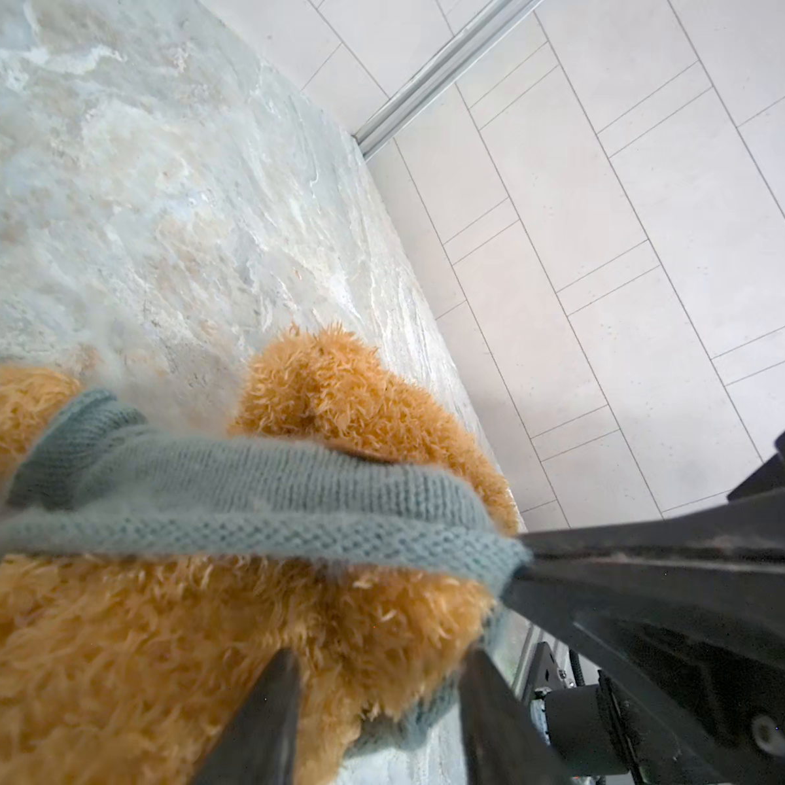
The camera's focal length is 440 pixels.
Question: How far does the TCP still need to travel forward to reach the level of the grey-green knitted sweater at column 91, row 459? Reply in plain English.
Answer: 6.0 centimeters from the fingertips.

Question: Should you shift left or right to be lined up with the grey-green knitted sweater at column 91, row 459? Reply in plain English.
Answer: Confirmed: left.

